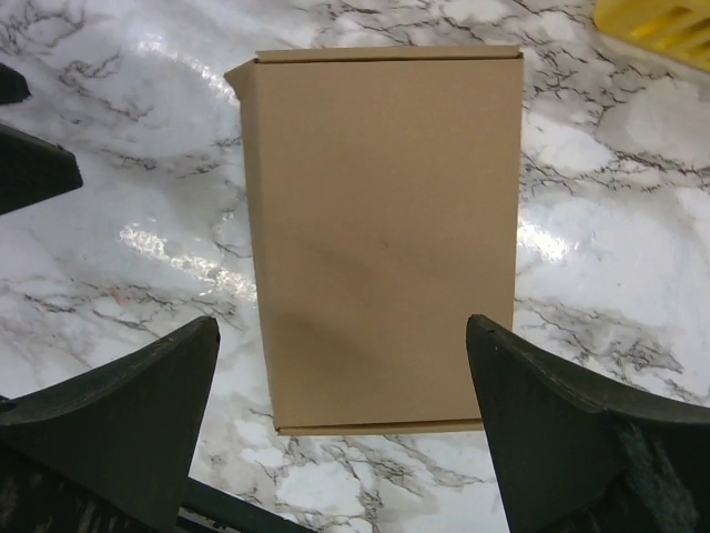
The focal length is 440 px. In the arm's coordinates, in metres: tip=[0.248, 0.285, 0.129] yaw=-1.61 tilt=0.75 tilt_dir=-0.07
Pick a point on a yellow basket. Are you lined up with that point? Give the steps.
Yellow basket: at (671, 28)
Where the gripper would land if lowered vertically: (341, 287)
Offset right in the picture ≈ 0.159 m
Offset up in the picture ≈ 0.124 m
Picture right, in the arm's axes = (cos(yaw), sin(yaw)) = (cos(-1.61), sin(-1.61)) = (-0.039, -0.999)
Picture up, in the arm's axes = (-sin(yaw), cos(yaw)) = (0.999, -0.039)
Move = offset right × picture right + offset up × picture up = 0.159 × (-0.039, -0.999) + 0.124 × (0.999, -0.039) = (0.118, -0.164) m
Target = tip + move = (0.248, 0.285) + (0.118, -0.164) = (0.366, 0.121) m
Distance to move = √(0.118² + (-0.164)²) = 0.202 m
Lined up (within 0.02 m)? 0.202 ≥ 0.02, so no
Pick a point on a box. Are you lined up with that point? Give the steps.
Box: at (383, 150)
Where the gripper would land if lowered vertically: (341, 287)
Offset right in the picture ≈ 0.022 m
Offset up in the picture ≈ 0.070 m
Picture right, in the arm's axes = (cos(yaw), sin(yaw)) = (cos(-1.61), sin(-1.61)) = (-0.039, -0.999)
Picture up, in the arm's axes = (-sin(yaw), cos(yaw)) = (0.999, -0.039)
Move = offset right × picture right + offset up × picture up = 0.022 × (-0.039, -0.999) + 0.070 × (0.999, -0.039) = (0.069, -0.025) m
Target = tip + move = (0.248, 0.285) + (0.069, -0.025) = (0.317, 0.260) m
Distance to move = √(0.069² + (-0.025)²) = 0.073 m
Lined up (within 0.02 m)? 0.073 ≥ 0.02, so no
